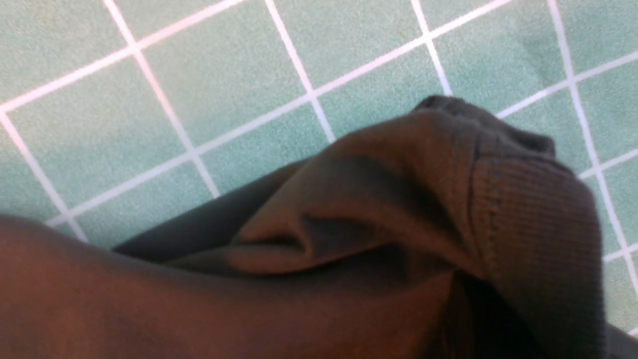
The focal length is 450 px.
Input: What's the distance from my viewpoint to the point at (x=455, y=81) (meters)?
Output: 0.171 meters
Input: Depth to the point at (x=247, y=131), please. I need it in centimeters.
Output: 16.2 centimeters
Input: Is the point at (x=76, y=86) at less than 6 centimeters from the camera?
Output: no
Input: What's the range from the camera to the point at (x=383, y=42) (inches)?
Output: 6.4 inches
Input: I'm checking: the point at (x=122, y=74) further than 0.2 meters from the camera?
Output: no
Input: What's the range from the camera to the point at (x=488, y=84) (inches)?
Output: 6.8 inches
